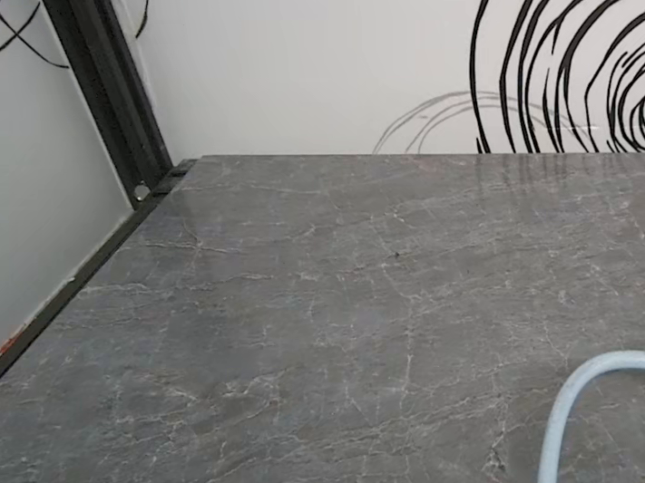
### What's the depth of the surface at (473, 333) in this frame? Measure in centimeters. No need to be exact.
It's 31 centimeters away.

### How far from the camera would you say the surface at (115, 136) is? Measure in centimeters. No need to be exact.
The depth is 54 centimeters.

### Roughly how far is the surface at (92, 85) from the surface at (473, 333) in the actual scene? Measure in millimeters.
Roughly 354 millimeters in a straight line.

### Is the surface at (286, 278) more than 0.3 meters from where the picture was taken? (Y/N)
Y.

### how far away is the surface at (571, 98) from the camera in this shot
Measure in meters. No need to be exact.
About 0.46 meters from the camera.

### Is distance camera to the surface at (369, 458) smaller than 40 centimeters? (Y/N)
Y.

